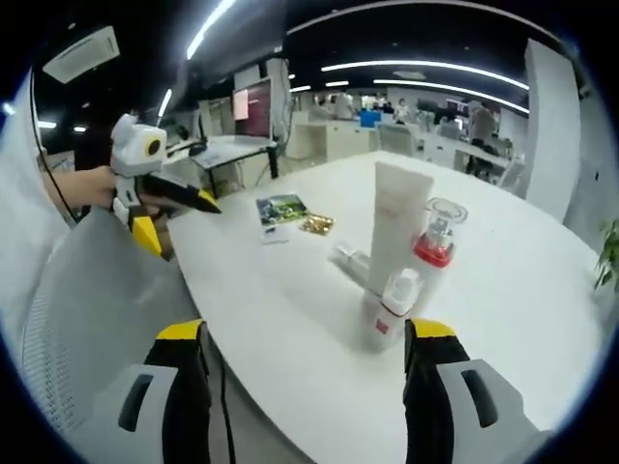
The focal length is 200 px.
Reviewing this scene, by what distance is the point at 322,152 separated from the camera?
132.22 inches

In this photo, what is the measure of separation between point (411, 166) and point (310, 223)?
691 millimetres

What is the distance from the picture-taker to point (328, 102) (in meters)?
4.37

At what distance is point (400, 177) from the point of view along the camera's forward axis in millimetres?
168

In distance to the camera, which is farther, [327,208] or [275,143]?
[275,143]

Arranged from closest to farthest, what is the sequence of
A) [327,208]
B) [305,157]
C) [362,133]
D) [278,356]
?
[278,356] < [327,208] < [362,133] < [305,157]

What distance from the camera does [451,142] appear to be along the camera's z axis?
2.00m

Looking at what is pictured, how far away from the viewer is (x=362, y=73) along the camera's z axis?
152.14 inches

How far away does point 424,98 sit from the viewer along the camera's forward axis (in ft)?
11.77

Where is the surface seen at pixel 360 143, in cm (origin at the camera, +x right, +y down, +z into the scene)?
(72.4, -119.7, 249.5)

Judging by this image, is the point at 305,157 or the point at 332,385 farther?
the point at 305,157

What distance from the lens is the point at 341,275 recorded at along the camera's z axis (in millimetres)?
323

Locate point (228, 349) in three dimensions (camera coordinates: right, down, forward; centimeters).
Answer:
(-9.9, 14.9, 21.8)

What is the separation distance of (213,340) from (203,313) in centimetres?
5.2

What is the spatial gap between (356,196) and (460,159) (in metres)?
2.13

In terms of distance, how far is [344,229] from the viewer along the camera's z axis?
0.43 metres

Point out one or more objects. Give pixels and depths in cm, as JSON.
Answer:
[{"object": "tall tube", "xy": [397, 227], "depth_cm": 18.7}, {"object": "worktop", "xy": [290, 320], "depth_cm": 25.7}]

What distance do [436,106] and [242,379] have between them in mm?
5593
